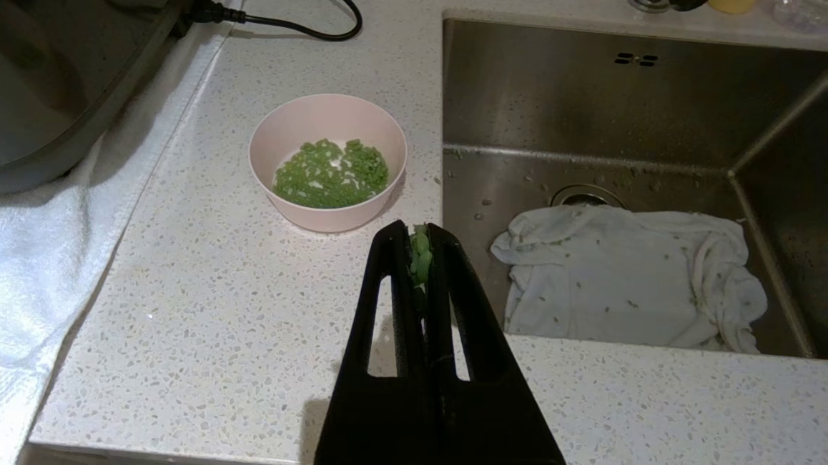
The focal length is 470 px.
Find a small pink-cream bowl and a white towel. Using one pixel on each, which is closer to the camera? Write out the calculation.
Small pink-cream bowl: pixel (339, 118), depth ≈ 38.1 cm
White towel: pixel (629, 277), depth ≈ 55.5 cm
Comparison: 38.1 < 55.5
Closer to the camera: small pink-cream bowl
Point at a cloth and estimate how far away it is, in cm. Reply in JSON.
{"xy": [13, 251], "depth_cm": 32.9}
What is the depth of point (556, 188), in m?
0.630
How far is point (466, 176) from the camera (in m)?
0.635
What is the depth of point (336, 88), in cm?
43.5
